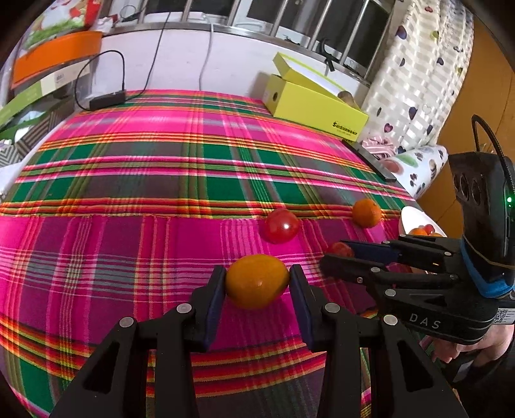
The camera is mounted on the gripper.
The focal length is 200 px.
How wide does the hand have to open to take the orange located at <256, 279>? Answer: 36 mm
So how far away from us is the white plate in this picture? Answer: 256 mm
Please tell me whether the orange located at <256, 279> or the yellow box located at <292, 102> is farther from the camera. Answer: the yellow box
